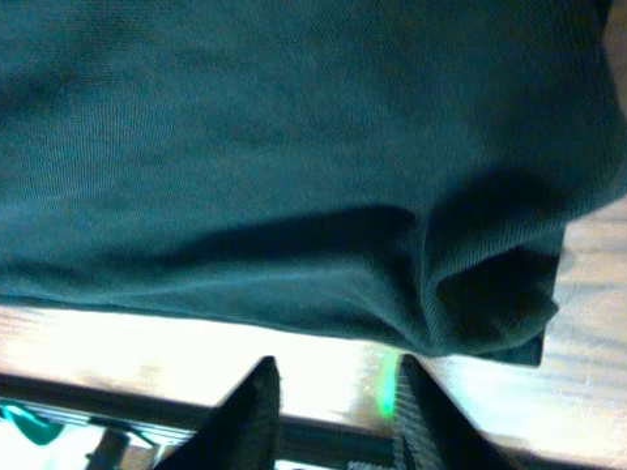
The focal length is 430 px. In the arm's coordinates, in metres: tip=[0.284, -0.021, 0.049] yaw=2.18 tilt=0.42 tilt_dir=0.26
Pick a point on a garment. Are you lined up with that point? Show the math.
Garment: at (311, 167)
Where the gripper would land: (366, 209)
Error right in the picture ~ -0.018 m
Error up in the picture ~ 0.011 m
Picture right, in the arm's axes = (cos(yaw), sin(yaw)) = (cos(2.18), sin(2.18)) = (-0.572, 0.820)
Picture up, in the arm's axes = (-sin(yaw), cos(yaw)) = (-0.820, -0.572)
Move = error right * picture right + error up * picture up = -0.018 * (-0.572, 0.820) + 0.011 * (-0.820, -0.572) = (0.001, -0.021) m
Goal = tip + move = (0.284, -0.021) + (0.001, -0.021) = (0.285, -0.042) m
Distance to move = sqrt(0.001**2 + (-0.021)**2) = 0.021 m
Lined up (within 0.02 m)? 0.021 >= 0.02, so no
